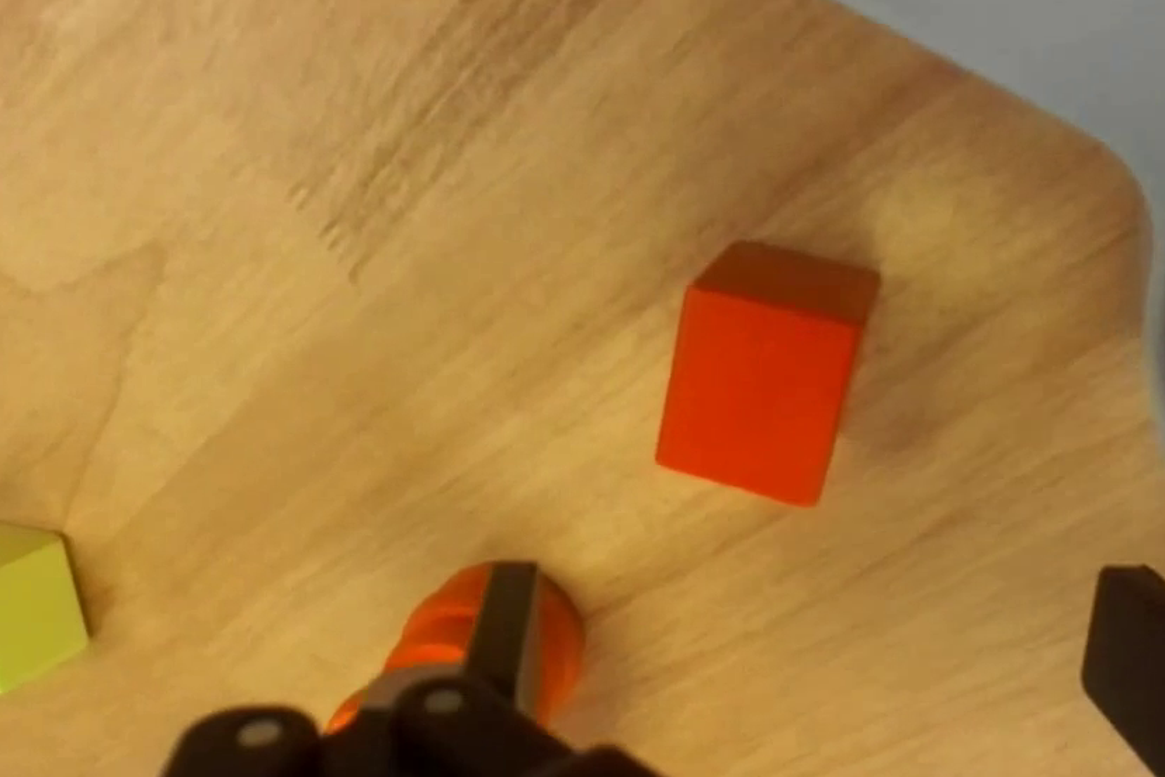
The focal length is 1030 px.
| true length of the orange block located at (775, 302) | 4.3 cm. |
| the orange block located at (775, 302) width, estimated | 2.8 cm. |
| the orange block located at (775, 302) distance to camera | 15.8 cm. |
